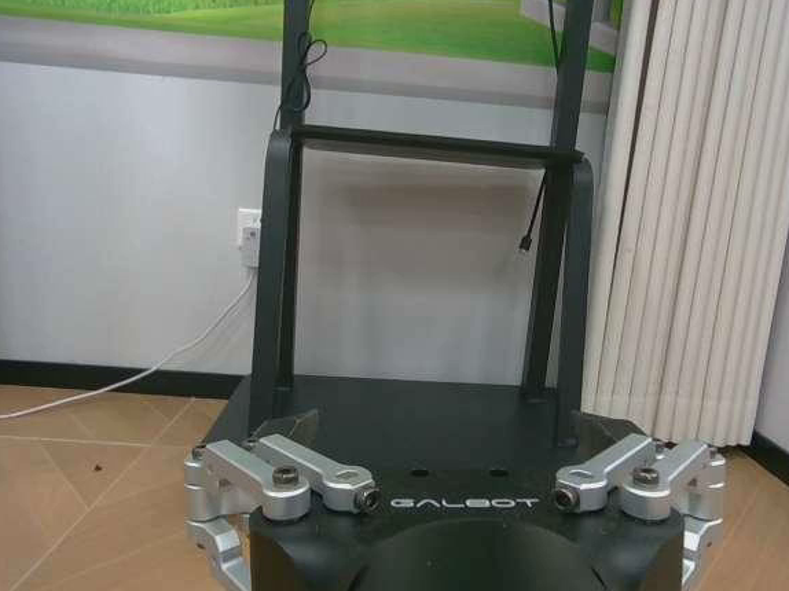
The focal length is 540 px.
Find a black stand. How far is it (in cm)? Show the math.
Location: (268, 396)
Edges: (263, 200), (591, 206)
Apparent size = sqrt((591 - 263)**2 + (206 - 200)**2) = 328 px
Actual size ~ 55.4 cm
Depth = focal length * actual size / apparent size = 540 * 55.4 / 328 = 91.2 cm
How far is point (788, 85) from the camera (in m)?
0.998
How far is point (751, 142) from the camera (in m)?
1.016
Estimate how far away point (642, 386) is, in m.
1.096
